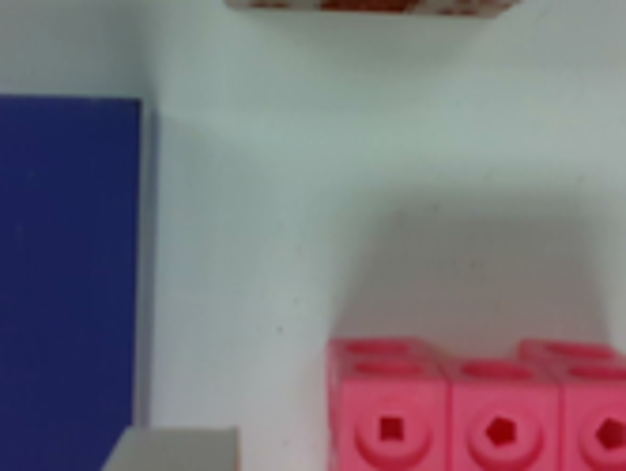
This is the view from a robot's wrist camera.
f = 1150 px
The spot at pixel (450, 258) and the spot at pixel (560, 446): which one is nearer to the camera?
It's the spot at pixel (560, 446).
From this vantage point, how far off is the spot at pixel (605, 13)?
The spot at pixel (605, 13) sits about 24 cm away.
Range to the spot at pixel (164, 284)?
Depth: 24 cm.
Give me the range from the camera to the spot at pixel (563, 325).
Roughly 25 cm.
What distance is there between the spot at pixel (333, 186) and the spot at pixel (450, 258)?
That's roughly 3 cm.
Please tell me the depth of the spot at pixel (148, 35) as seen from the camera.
Around 24 cm.
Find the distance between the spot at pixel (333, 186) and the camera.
Around 24 cm.
